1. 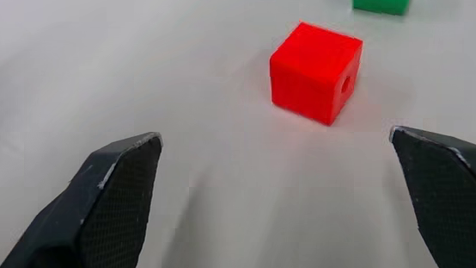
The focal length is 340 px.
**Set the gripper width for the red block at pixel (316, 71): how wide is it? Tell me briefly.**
Just about 4.0 cm.

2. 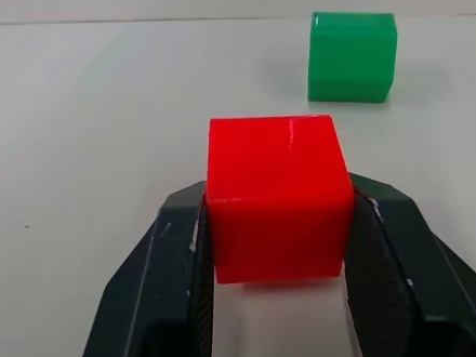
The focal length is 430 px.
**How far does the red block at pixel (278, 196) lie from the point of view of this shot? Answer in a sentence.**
The camera is 8.0 cm from the red block at pixel (278, 196).

